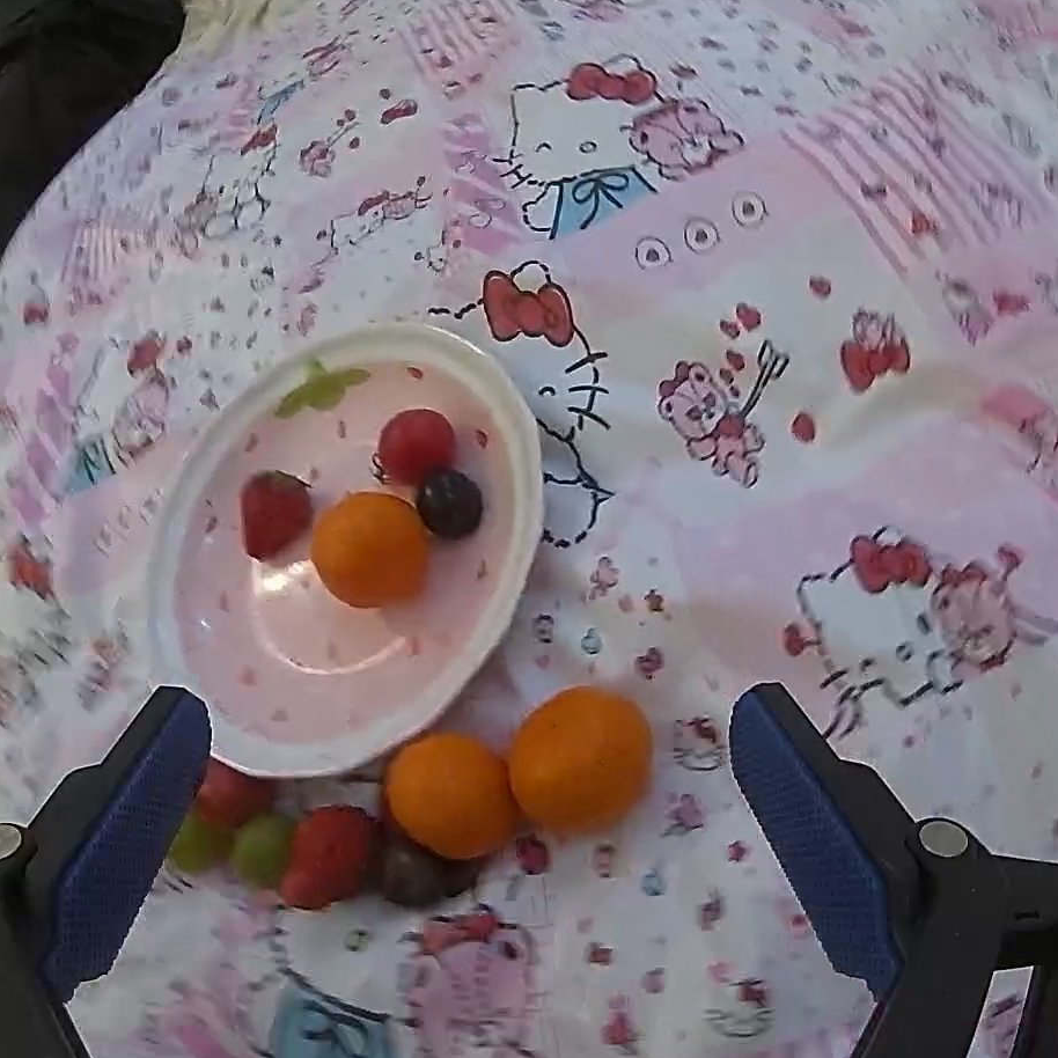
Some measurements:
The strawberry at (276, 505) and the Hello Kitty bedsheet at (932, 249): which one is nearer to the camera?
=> The Hello Kitty bedsheet.
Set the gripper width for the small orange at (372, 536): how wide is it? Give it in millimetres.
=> 43 mm.
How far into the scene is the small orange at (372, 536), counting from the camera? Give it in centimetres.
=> 25.3 cm.
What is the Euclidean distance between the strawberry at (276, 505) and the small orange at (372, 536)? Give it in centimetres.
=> 7.0 cm.
